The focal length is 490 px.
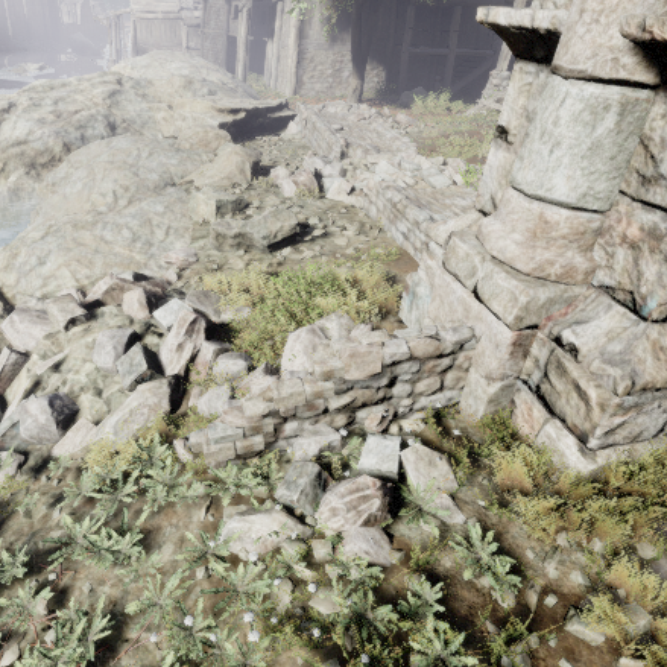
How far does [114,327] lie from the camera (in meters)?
5.36

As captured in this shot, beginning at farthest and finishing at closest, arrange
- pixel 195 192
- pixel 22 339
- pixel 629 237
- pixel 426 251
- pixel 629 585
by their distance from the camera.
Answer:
pixel 195 192, pixel 22 339, pixel 426 251, pixel 629 237, pixel 629 585

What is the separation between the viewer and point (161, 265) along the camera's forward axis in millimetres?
6669

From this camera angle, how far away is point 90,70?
2195 inches

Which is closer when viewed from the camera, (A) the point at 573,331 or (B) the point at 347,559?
(B) the point at 347,559

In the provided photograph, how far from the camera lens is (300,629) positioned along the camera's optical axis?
109 inches

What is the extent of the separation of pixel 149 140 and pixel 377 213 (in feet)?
24.5

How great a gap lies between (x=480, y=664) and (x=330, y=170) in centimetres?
817

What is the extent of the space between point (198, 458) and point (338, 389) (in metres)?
1.25

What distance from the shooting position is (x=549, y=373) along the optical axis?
3458 mm

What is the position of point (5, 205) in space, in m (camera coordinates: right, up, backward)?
(-8.37, 3.27, -11.54)

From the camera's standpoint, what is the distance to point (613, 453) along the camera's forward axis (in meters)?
3.28

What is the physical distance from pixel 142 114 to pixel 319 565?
15066 millimetres

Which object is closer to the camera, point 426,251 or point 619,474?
point 619,474

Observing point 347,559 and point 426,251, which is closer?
point 347,559

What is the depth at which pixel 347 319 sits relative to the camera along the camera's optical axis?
16.4 ft

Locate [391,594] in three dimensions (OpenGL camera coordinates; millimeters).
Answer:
(308, -1444, -2896)

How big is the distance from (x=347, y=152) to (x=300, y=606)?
30.0ft

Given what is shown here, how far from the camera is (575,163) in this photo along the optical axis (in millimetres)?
3031

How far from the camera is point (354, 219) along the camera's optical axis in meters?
7.51

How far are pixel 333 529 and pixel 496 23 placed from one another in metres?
3.70

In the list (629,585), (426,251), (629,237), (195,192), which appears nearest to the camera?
(629,585)

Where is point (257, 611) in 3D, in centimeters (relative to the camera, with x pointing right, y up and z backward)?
(-43, -152, -280)
